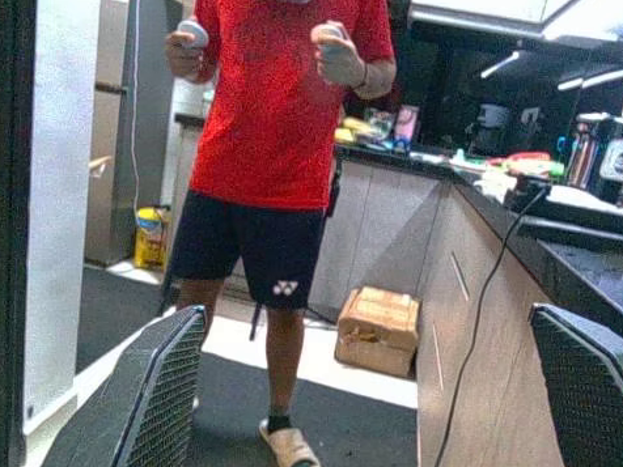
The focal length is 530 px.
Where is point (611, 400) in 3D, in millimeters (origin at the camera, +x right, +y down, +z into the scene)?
(46, 26, 81)

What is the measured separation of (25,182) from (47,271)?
0.219 metres

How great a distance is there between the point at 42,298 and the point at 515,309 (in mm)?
969

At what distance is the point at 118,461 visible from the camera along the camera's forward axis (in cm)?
6.8

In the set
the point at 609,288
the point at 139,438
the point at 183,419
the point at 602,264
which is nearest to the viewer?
the point at 139,438

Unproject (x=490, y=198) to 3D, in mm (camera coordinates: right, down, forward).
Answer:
(404, -79, 1203)

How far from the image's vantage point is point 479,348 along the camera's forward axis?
103.9 cm

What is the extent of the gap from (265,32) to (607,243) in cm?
80.6

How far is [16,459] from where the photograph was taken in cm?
114.3

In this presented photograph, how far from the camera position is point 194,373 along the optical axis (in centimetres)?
10.6

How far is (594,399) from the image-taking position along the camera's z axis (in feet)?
0.282

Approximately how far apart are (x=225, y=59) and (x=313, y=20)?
8.68 inches

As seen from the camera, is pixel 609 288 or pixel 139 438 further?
pixel 609 288

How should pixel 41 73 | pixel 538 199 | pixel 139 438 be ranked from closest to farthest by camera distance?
pixel 139 438 → pixel 538 199 → pixel 41 73

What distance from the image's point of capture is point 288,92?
118.0 cm

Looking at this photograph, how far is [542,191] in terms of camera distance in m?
0.854

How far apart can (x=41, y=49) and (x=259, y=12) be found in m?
0.449

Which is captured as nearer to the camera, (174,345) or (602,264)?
(174,345)

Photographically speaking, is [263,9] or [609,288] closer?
[609,288]

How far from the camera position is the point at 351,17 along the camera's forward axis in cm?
118.3

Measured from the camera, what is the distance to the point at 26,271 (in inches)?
42.80

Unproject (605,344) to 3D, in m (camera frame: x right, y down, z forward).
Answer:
(0.049, 0.019, 0.087)

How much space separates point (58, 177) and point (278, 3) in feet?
1.982
